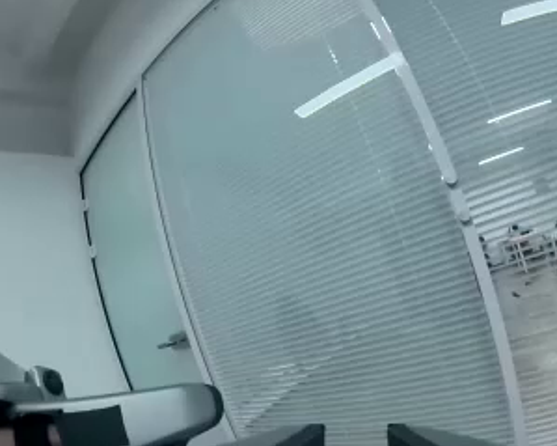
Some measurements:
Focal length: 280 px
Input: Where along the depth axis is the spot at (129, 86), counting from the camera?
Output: About 2.00 m.
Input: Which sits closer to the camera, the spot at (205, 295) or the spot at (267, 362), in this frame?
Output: The spot at (267, 362).
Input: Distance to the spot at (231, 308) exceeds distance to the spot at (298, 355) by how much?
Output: About 0.23 m.
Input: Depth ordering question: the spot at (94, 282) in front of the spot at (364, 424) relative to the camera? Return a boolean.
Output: False
